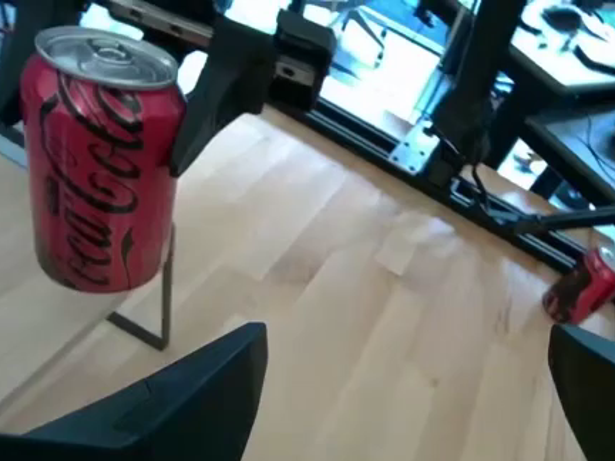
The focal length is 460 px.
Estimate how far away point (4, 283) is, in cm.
28.4
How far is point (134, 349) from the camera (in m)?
0.437
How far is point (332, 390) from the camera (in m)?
0.479
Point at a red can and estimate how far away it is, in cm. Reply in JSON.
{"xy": [101, 98], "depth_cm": 18.0}
